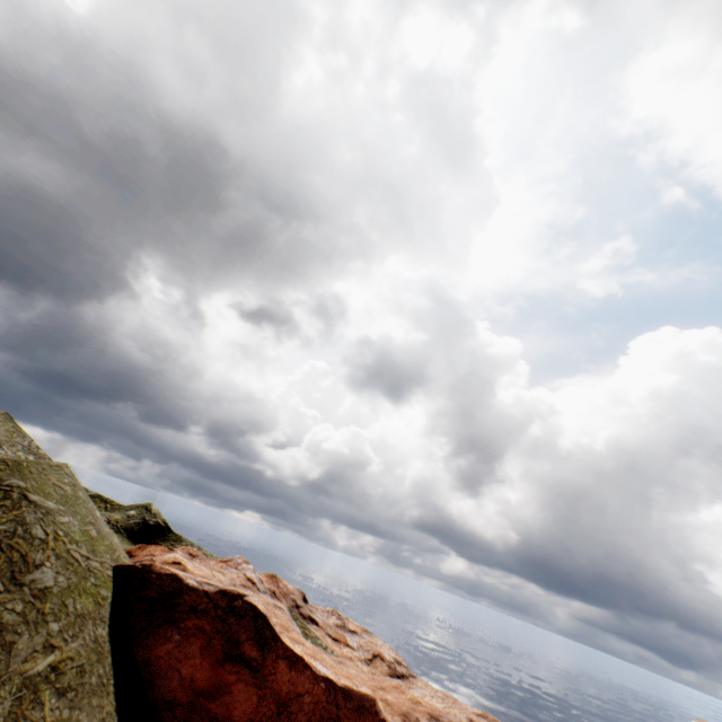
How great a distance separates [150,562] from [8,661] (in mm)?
10815

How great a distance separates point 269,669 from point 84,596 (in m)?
12.4

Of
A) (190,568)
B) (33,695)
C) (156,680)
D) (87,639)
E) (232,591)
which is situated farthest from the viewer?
(190,568)

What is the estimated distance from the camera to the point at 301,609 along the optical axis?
41.0 m

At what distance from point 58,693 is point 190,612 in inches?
315

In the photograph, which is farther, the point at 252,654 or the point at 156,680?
the point at 252,654

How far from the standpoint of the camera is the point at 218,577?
32.1m

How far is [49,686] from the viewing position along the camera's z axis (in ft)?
56.5

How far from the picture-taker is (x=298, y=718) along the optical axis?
75.5ft

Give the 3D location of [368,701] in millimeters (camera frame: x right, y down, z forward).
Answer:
(534, 24791, 26312)

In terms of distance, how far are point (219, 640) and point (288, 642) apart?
4622mm

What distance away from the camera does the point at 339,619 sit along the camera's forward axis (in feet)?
147

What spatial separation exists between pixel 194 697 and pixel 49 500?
15.8 m

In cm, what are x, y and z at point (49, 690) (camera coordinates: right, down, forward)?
(-1480, 1565, 1712)

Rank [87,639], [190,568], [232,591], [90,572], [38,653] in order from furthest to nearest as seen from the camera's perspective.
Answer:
[190,568], [232,591], [90,572], [87,639], [38,653]

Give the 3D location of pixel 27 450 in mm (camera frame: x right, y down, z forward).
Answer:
(-45624, 12274, 49406)

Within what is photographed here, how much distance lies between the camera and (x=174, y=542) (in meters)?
43.0

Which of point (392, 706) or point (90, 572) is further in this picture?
point (392, 706)

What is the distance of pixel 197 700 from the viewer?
22.0m

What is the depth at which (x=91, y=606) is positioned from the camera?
21781 millimetres

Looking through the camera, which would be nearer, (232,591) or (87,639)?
(87,639)

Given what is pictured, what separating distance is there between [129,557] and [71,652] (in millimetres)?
10978

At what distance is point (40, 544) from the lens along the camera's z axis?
21.4 metres
